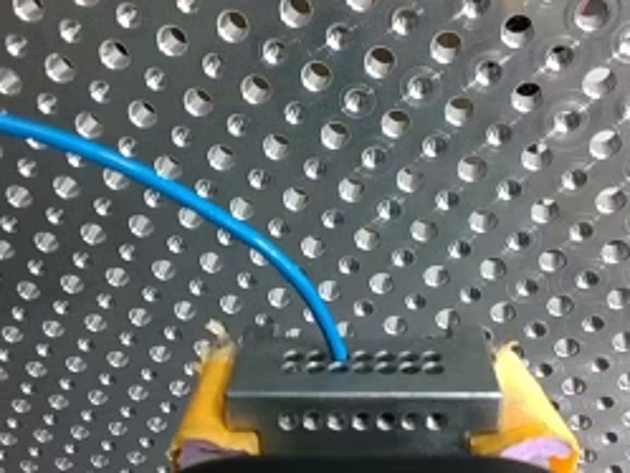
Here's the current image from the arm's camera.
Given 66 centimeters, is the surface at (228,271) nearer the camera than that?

Yes.

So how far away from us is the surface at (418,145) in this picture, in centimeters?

24.1

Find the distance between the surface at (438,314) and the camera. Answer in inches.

11.0

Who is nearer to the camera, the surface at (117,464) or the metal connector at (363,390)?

metal connector at (363,390)

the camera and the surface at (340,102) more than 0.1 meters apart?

Yes.

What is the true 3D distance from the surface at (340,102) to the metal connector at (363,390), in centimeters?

14.2

